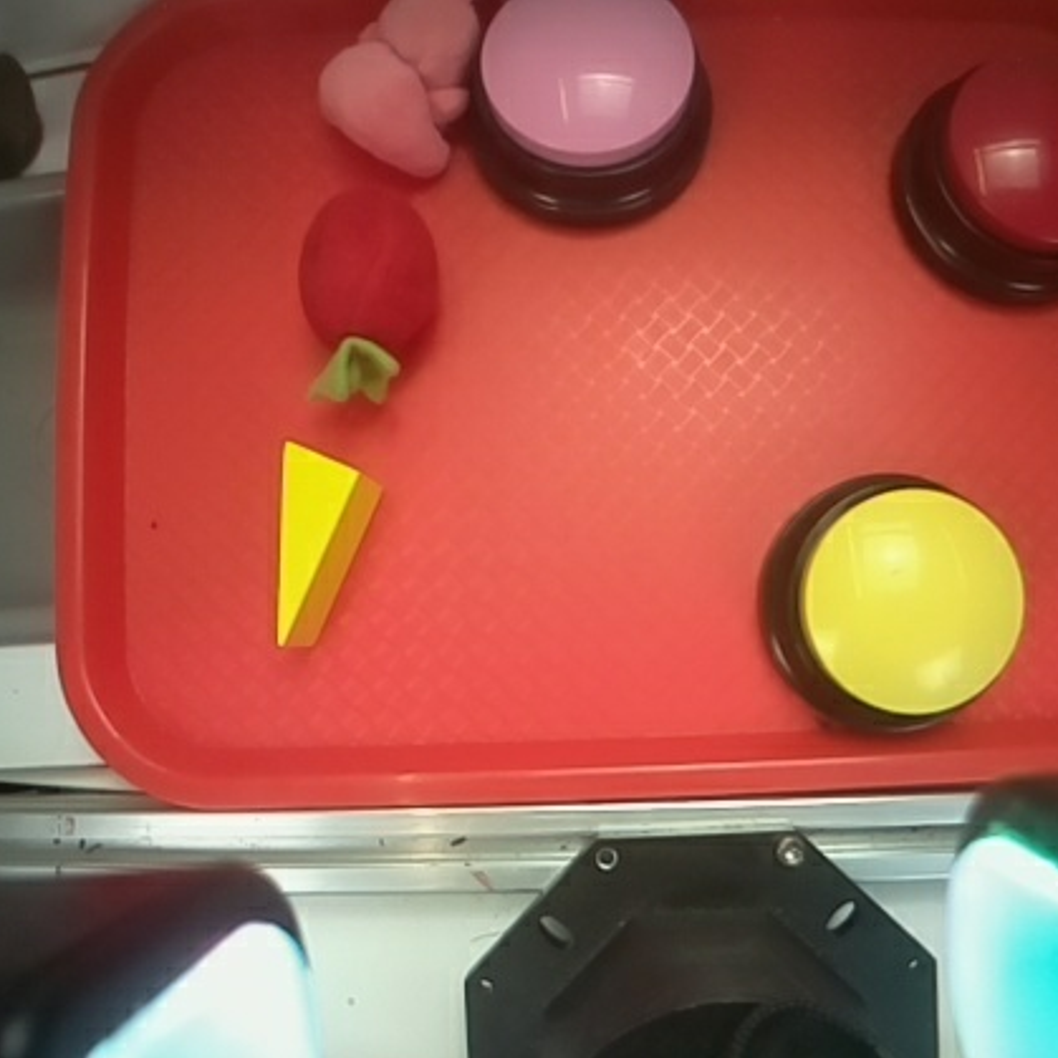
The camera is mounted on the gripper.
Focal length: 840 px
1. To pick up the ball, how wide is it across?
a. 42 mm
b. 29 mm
a. 42 mm
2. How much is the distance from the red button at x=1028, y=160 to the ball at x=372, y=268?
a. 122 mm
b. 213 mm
b. 213 mm
